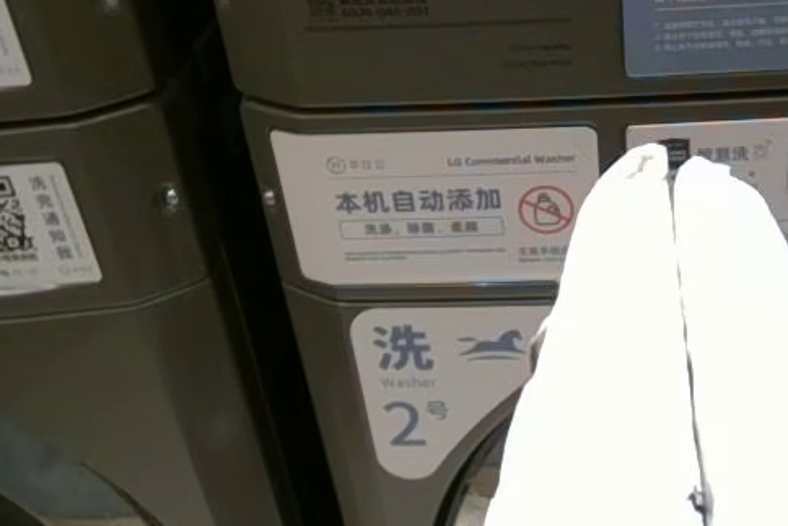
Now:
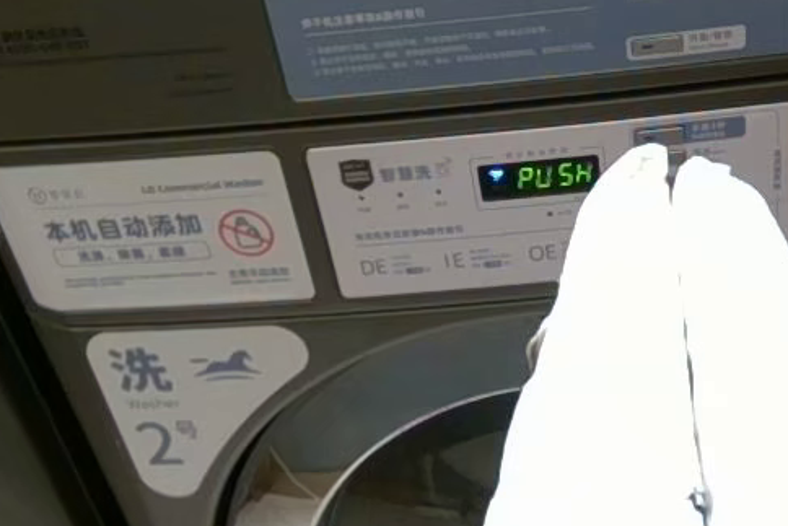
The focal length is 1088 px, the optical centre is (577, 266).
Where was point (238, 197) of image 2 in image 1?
[546, 173]
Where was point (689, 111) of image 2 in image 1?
out of view
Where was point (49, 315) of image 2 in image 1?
[317, 288]
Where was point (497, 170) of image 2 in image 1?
out of view
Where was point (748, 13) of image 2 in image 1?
out of view
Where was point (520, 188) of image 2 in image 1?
out of view
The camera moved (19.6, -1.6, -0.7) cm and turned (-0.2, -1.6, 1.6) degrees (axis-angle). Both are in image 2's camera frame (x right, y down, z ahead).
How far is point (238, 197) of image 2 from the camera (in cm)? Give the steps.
In image 1: (546, 173)
Lens distortion: small
Without the rotation = (546, 173) rotated by (0.2, 1.6, -1.6) degrees = (574, 170)
Shift in x = 574 - 238 = 336 px
Pixels from centre = 574 - 577 = -3 px
Depth = (focal length × move right - pixels from centre × move ahead) / shift = (1088 × 19.6 - (-3) × (-0.7)) / 336 = (21324.8 - 2.1) / 336 = 21322.7 / 336 = 63.5 cm
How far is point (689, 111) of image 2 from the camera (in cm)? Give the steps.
In image 1: out of view, so can't triangulate
Depth by eye ≈ 60.9 cm
